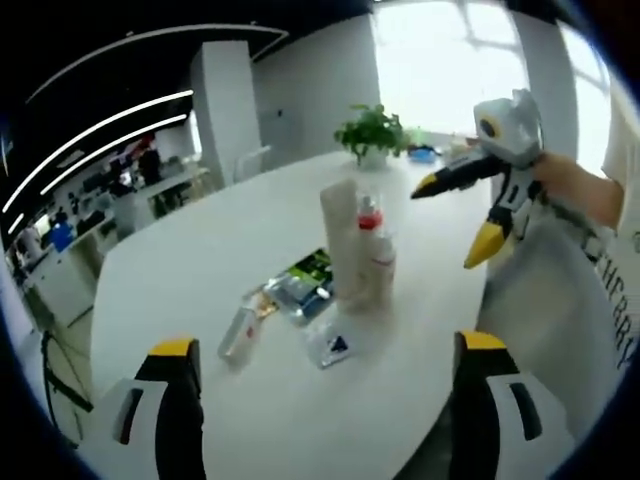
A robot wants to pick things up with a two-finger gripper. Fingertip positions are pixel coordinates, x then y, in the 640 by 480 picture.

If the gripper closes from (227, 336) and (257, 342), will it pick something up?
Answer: Yes

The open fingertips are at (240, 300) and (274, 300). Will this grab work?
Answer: No

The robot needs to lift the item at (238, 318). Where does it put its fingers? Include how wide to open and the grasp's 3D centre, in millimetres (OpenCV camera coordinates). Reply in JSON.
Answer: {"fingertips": [[225, 329], [254, 360]], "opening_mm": 80, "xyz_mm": [-123, 149, 259]}

